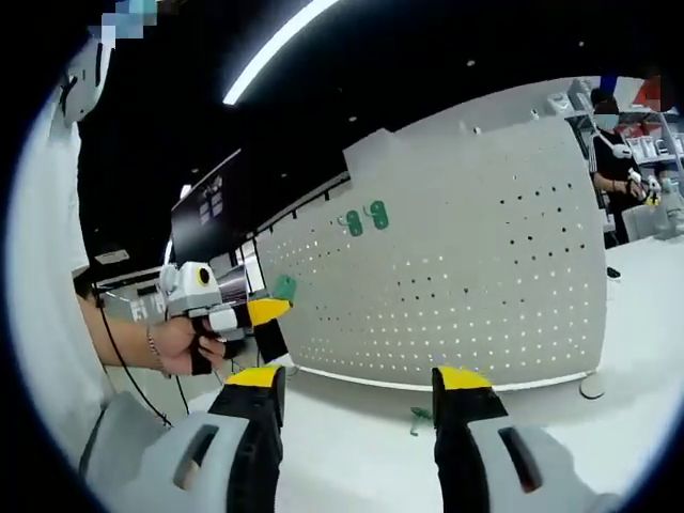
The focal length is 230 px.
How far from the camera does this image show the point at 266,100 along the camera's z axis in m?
1.893

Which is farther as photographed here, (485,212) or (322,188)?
(322,188)

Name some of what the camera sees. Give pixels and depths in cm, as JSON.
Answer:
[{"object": "table", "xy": [353, 438], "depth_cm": 26.9}]

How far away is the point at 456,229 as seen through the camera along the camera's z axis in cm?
28.0

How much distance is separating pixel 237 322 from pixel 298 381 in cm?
36.6

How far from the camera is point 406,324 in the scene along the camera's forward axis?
1.155 ft

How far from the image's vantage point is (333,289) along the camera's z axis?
434mm

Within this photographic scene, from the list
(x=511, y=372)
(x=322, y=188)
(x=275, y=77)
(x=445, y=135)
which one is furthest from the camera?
(x=322, y=188)

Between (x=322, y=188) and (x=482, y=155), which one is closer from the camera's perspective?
(x=482, y=155)

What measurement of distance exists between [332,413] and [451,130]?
2.992 meters

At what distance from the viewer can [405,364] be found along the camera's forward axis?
367 millimetres

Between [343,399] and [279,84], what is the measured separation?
2.624 meters

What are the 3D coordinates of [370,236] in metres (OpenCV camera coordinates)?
(0.025, -0.042, 0.363)

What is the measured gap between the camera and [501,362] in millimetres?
263

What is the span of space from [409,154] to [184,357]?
3.055 metres

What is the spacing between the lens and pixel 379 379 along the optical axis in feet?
1.345

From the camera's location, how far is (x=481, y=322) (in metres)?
0.278

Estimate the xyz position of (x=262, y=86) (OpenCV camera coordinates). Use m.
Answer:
(-0.957, -1.831, 1.660)
